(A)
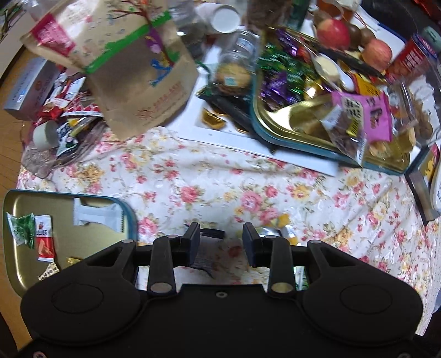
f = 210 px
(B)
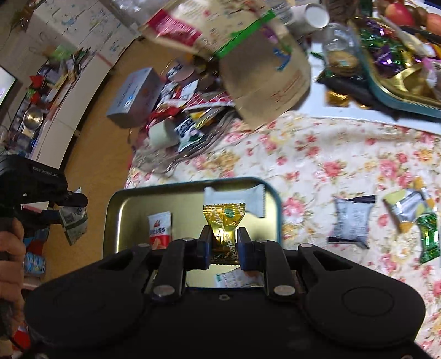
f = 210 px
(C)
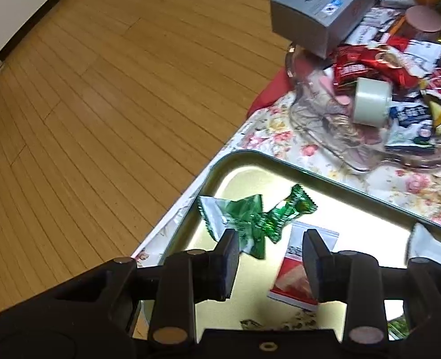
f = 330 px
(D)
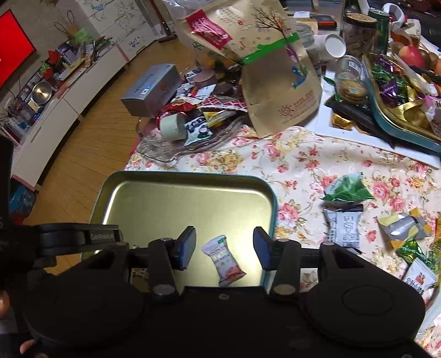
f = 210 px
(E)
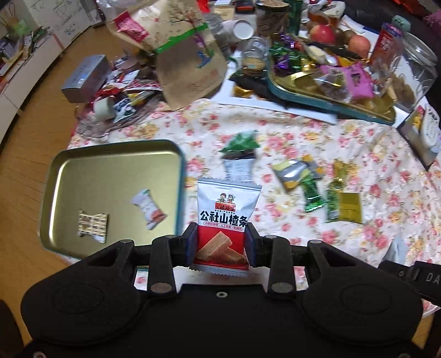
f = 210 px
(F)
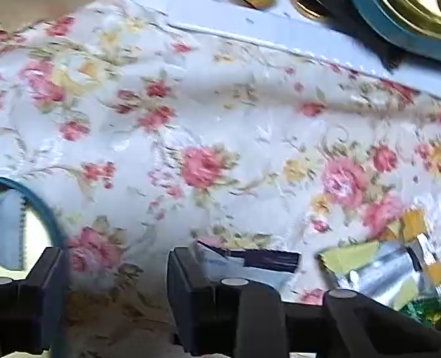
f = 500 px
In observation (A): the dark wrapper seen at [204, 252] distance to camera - 9 inches
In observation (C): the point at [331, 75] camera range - 13 inches
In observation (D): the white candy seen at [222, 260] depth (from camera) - 9 inches
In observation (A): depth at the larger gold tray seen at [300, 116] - 9 inches
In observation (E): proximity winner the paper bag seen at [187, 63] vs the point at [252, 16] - the paper bag seen at [187, 63]
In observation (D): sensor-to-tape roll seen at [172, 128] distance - 13 inches
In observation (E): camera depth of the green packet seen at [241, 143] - 12 inches
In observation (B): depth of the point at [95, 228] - 34 inches
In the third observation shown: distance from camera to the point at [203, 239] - 13 inches
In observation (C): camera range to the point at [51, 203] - 32 inches
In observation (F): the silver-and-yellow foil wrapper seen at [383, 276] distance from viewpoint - 10 inches
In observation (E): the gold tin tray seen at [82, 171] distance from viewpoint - 13 inches
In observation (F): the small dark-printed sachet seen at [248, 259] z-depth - 9 inches
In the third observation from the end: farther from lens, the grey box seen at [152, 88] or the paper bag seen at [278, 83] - the grey box
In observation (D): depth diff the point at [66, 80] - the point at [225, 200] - 36 inches
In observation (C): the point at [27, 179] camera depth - 35 inches
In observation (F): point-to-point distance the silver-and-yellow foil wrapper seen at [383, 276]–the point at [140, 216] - 5 inches
